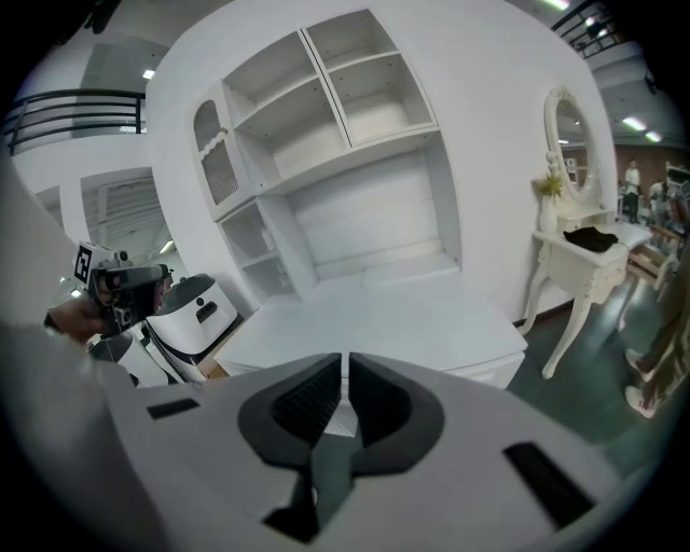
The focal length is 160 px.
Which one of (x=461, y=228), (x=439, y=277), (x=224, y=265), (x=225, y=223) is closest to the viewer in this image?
(x=461, y=228)

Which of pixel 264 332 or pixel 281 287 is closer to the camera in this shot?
pixel 264 332

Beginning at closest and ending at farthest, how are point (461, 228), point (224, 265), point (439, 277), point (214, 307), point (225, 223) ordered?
point (461, 228) < point (439, 277) < point (225, 223) < point (214, 307) < point (224, 265)

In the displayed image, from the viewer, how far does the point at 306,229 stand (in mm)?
839

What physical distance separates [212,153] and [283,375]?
90.1 centimetres

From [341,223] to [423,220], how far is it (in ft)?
1.303

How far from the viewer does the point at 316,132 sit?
0.608 metres

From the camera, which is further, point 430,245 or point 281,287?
point 281,287

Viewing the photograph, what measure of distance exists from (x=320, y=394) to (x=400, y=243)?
0.785 metres

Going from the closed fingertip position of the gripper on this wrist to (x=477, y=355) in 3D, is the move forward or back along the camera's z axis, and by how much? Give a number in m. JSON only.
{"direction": "forward", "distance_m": 0.161}

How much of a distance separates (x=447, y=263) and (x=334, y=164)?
591mm

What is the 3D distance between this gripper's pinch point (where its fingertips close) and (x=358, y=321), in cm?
41.7

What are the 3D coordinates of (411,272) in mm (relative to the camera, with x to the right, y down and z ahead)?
(279, -8, 647)

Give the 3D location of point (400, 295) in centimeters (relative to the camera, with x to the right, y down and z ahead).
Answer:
(20.0, 7.7, 55.6)

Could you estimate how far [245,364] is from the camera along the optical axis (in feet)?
1.507

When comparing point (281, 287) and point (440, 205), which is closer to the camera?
point (440, 205)

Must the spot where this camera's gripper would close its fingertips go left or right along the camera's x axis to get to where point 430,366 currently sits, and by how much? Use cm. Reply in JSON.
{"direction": "right", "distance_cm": 19.1}

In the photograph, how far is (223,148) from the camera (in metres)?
0.482

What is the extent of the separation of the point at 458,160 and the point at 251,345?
96.9 centimetres

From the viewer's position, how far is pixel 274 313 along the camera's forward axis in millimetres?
735

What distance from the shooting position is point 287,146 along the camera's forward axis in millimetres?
656

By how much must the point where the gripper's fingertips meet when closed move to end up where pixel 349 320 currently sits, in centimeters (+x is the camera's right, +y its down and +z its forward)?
(2.6, 10.2, 42.1)

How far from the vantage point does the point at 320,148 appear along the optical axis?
25.26 inches

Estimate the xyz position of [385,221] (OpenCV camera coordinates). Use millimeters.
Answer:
(197, -251, 743)

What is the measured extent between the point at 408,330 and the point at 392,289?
0.222 m

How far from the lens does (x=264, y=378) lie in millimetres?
63

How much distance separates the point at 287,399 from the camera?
2.15 inches
